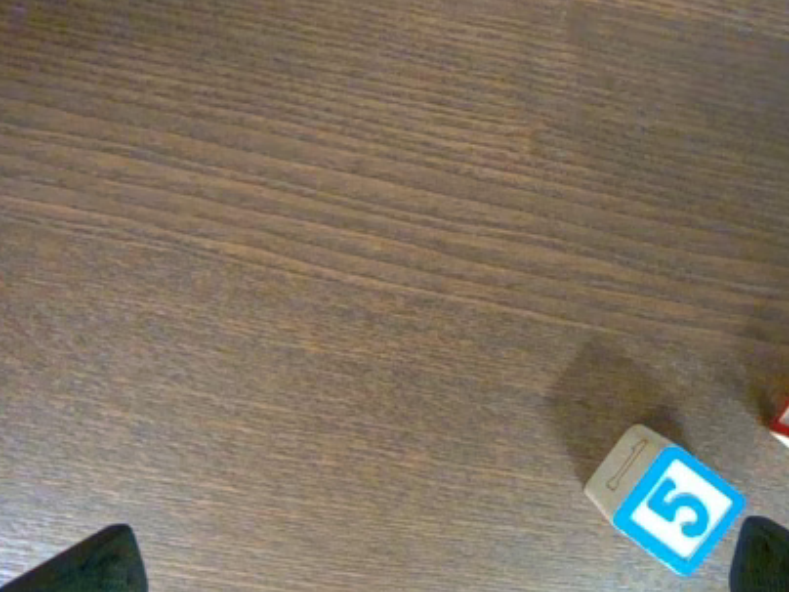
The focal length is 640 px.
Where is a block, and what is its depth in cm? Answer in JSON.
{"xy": [668, 503], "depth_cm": 18.5}
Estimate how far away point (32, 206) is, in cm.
20.2
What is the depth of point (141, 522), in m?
0.21
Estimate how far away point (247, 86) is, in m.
0.20
